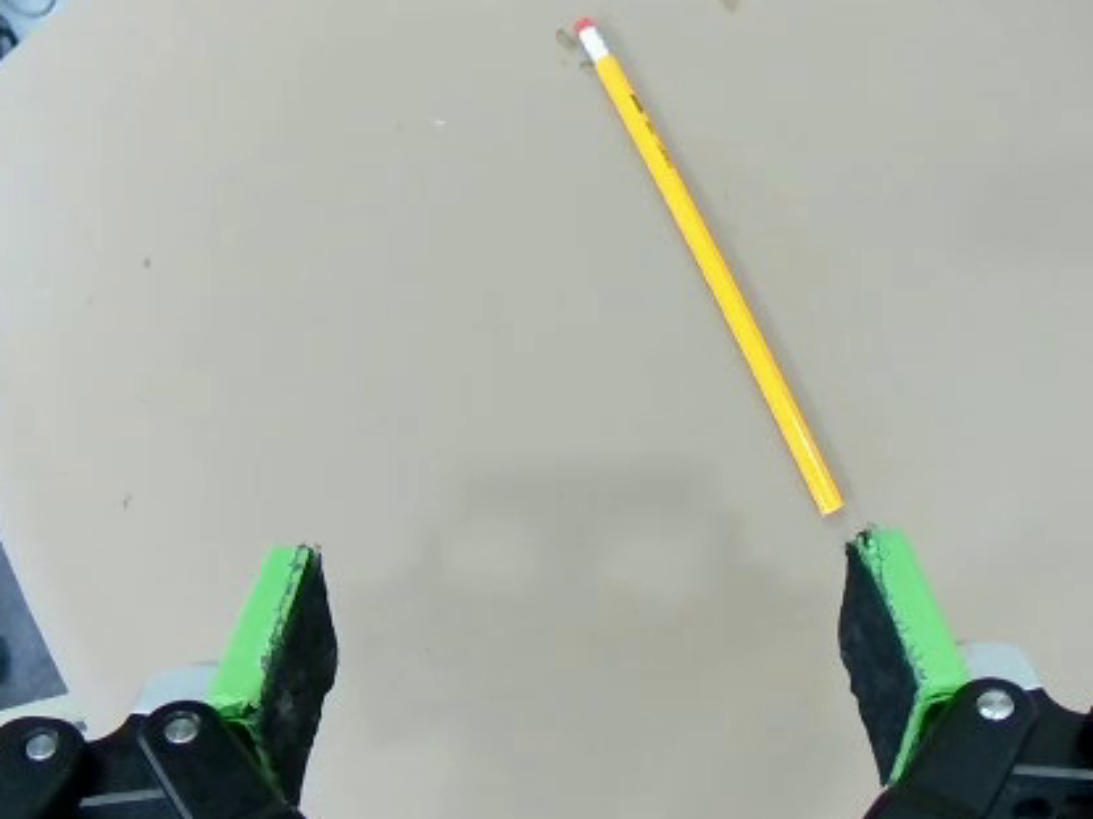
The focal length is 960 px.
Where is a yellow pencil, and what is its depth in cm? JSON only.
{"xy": [628, 106], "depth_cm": 31.6}
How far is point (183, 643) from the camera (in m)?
0.336
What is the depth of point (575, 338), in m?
0.317
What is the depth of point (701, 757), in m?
0.288
